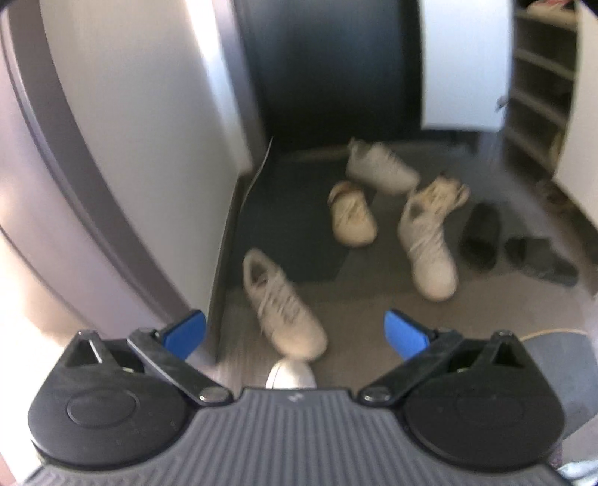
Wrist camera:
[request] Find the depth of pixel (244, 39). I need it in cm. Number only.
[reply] 72.4
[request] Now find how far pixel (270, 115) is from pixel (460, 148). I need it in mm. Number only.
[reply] 854
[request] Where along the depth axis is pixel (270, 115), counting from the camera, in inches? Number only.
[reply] 41.4
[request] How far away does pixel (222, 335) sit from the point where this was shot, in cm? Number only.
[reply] 62.2
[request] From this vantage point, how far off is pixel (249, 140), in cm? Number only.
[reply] 93.6
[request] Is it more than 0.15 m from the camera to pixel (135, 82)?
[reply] yes
